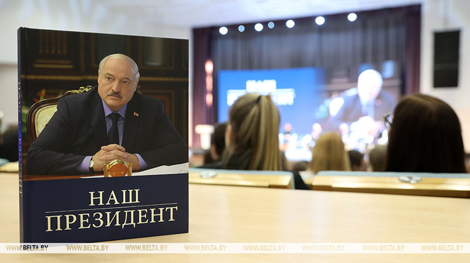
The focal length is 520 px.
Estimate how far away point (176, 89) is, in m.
0.769
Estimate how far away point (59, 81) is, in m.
0.705
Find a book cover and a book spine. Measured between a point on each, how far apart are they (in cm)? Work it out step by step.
Book cover: at (87, 130), depth ≈ 71.5 cm
Book spine: at (20, 138), depth ≈ 69.6 cm
Difference across the image ≈ 8.5 cm
Depth difference = 71.5 - 69.6 = 1.9 cm
Total distance = √(difference across the image² + depth difference²) = √(8.5² + 1.9²) = 8.7 cm
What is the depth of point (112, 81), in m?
0.728
